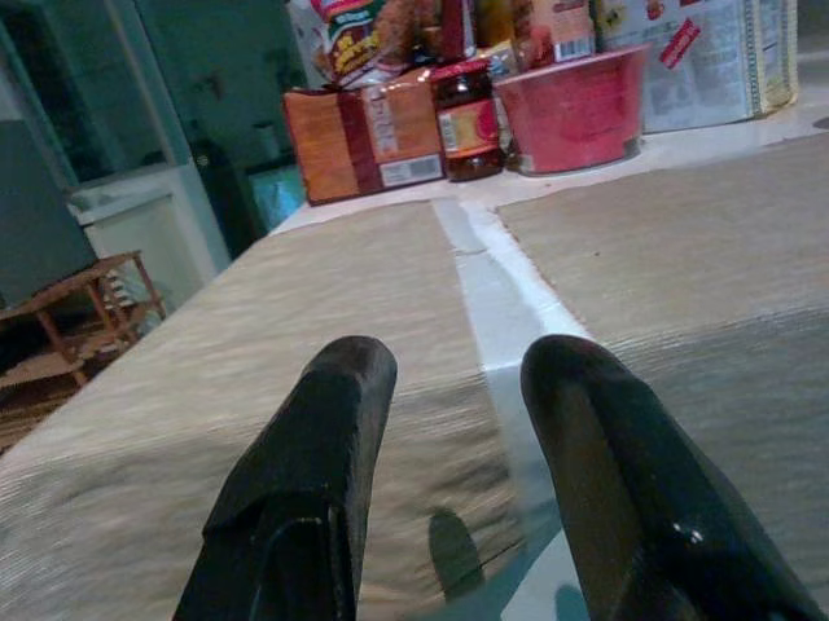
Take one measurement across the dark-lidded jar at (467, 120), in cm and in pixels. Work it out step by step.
Physical size ≈ 5.5 cm
Edges: (439, 125), (497, 115)
Apparent size = √((497 - 439)² + (125 - 115)²) = 59 px
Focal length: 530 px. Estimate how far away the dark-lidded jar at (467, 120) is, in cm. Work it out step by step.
Distance = focal length × physical size / apparent size = 530 × 5.5 / 59 = 49.4 cm
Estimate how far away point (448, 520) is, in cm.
17.6
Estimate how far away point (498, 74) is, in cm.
52.2
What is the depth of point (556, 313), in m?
0.195
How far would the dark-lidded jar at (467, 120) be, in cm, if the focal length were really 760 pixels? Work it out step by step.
Distance = focal length × physical size / apparent size = 760 × 5.5 / 59 = 70.8 cm
